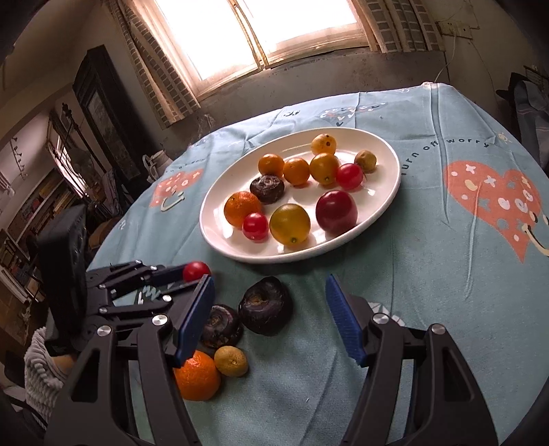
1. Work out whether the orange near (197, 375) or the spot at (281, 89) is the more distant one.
the spot at (281, 89)
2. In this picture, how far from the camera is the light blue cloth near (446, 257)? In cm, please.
~12.2 cm
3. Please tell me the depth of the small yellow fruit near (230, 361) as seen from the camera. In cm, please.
~13.1 cm
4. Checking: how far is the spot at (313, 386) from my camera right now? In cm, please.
~10.9 cm
